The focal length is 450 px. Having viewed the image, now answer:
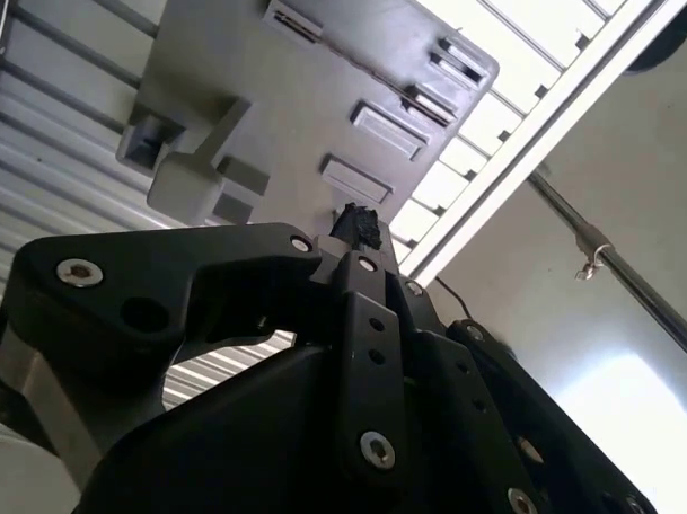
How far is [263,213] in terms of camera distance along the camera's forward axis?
37.3 centimetres

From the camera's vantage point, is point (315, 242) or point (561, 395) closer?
point (315, 242)

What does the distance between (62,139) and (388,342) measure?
357 millimetres

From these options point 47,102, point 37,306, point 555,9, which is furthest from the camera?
point 47,102

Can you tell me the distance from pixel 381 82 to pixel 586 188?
3.738 feet

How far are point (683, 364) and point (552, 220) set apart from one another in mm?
899

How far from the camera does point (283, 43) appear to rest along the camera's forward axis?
0.988ft

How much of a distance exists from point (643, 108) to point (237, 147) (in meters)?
1.196

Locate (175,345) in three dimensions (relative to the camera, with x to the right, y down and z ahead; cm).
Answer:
(-2.6, 1.4, 6.9)

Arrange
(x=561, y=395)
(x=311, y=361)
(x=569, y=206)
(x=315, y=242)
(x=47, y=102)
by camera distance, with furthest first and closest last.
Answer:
(x=561, y=395) > (x=569, y=206) > (x=47, y=102) > (x=315, y=242) > (x=311, y=361)

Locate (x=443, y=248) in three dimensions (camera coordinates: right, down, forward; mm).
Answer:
(91, -8, 401)

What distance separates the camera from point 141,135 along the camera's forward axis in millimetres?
317

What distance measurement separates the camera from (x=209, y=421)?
6.3cm

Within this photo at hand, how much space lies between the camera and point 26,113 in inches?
13.04

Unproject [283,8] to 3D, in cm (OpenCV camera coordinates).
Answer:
(-3.7, -15.3, 27.1)

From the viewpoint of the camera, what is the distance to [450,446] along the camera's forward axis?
7.5cm

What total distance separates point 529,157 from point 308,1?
0.204 m

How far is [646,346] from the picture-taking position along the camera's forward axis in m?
1.585

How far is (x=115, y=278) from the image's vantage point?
0.237ft

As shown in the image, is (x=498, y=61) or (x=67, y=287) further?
(x=498, y=61)

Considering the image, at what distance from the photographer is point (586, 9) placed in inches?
11.70

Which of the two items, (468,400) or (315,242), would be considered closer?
(468,400)

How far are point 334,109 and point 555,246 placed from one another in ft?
3.969
